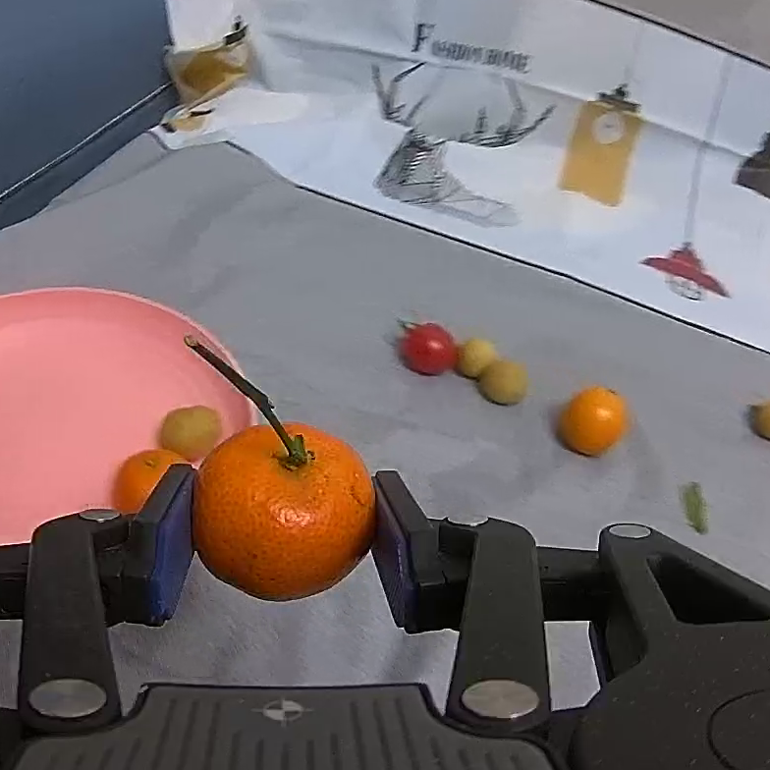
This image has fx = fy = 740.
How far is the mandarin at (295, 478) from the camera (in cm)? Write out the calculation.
Real span ≈ 3.1 cm
Endpoints: (197, 473), (371, 482)
Span in pixels = √((371 − 197)² + (482 − 473)²) = 174 px
Distance = focal length × real span ÷ span in pixels = 740 × 3.1 ÷ 174 = 13.2 cm
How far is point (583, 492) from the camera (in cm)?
36.8
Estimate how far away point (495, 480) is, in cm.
37.2
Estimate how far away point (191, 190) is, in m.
0.553
